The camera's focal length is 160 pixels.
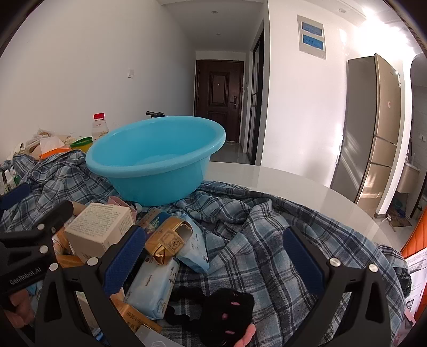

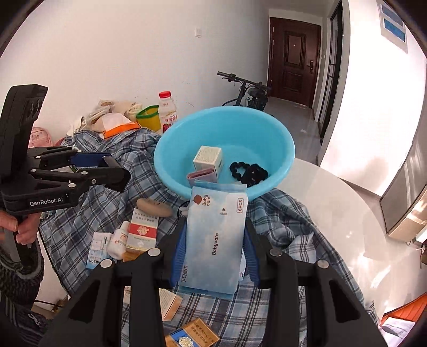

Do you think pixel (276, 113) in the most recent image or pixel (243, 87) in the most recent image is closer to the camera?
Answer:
Pixel (243, 87) in the most recent image
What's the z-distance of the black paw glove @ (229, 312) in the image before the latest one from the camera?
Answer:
10.7 centimeters
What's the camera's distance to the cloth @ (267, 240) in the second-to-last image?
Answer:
20.8 centimeters
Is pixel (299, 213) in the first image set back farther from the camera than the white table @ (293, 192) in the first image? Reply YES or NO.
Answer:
NO
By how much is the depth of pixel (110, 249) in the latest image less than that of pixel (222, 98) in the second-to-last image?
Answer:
343.6 centimeters
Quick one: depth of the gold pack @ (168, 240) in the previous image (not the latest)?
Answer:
15.6 centimeters
